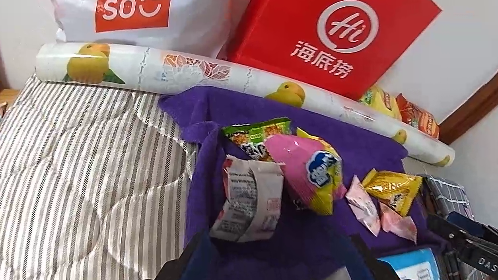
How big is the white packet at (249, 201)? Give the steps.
True size ≈ 7.2 cm
Endpoints: (241, 242), (258, 160)
Apparent size = √((258 - 241)² + (242 - 160)²) = 84 px
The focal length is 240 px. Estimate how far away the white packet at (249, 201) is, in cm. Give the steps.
Depth = focal length × true size / apparent size = 240 × 7.2 / 84 = 20.6 cm
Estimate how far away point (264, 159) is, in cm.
24.6
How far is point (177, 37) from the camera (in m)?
0.23
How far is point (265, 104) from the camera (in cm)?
29.3
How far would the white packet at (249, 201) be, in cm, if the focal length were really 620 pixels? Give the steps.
Depth = focal length × true size / apparent size = 620 × 7.2 / 84 = 53.1 cm
